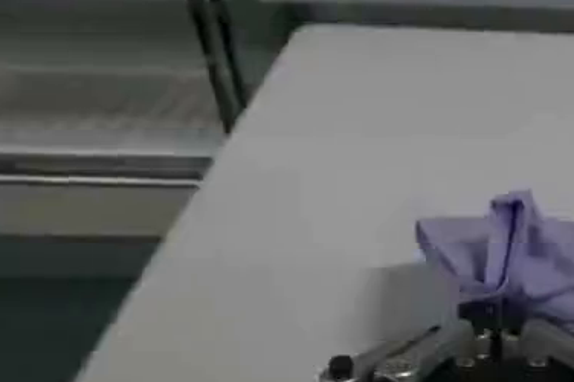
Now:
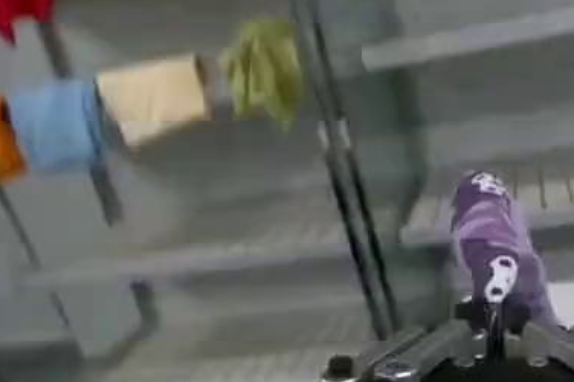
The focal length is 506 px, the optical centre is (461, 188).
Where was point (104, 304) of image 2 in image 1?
out of view
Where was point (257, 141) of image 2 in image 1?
out of view
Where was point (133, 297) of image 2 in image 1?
out of view
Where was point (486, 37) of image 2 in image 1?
out of view
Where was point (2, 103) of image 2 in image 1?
out of view
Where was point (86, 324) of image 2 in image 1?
out of view
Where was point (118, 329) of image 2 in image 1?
out of view
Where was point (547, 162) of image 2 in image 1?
out of view
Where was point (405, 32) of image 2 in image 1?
out of view
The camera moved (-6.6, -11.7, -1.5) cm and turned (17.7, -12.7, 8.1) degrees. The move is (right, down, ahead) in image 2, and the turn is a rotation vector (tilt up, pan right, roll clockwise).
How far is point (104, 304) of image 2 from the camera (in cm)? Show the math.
Same point in image 1: out of view, so can't triangulate
Depth by eye ≈ 158.8 cm
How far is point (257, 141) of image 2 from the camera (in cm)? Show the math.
Same point in image 1: out of view, so can't triangulate
Depth by eye ≈ 140.9 cm
